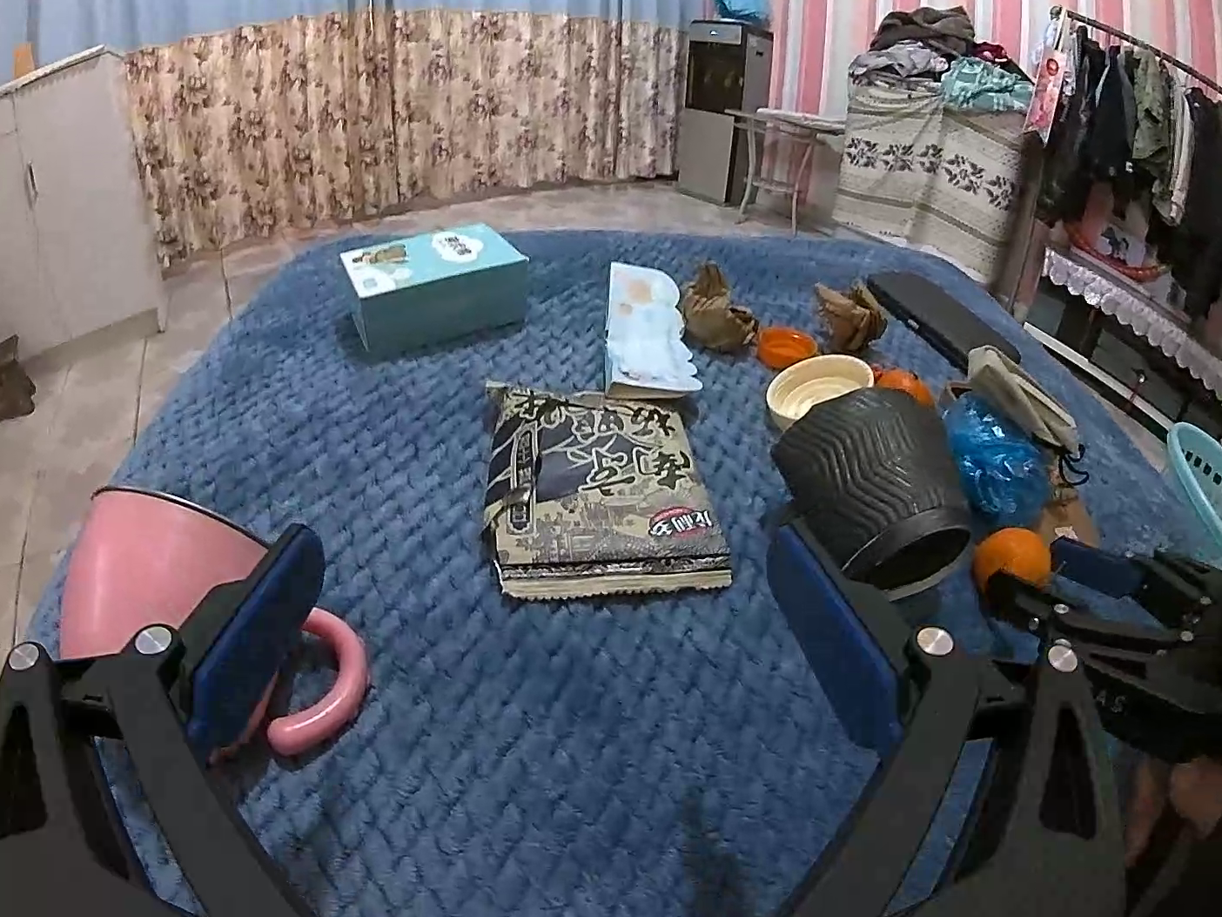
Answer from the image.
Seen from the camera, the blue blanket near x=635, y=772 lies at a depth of 13 cm.
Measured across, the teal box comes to 11 cm.
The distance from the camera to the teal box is 31 cm.
